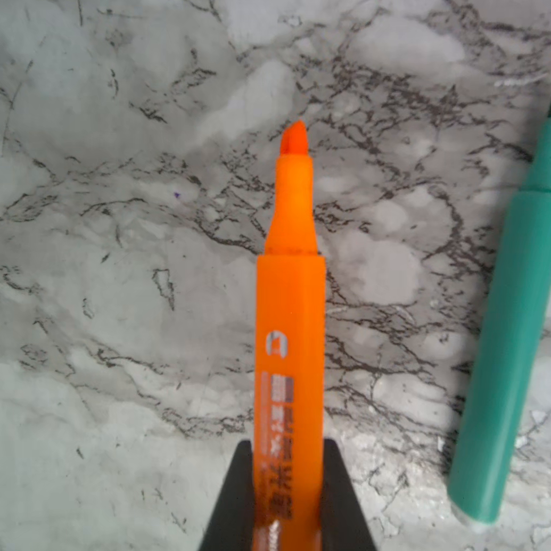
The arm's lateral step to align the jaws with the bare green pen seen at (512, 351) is 2.6 inches right.
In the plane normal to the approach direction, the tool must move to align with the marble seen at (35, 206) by 4.1 inches left and 1.5 inches up.
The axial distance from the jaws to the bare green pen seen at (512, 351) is 0.7 inches.
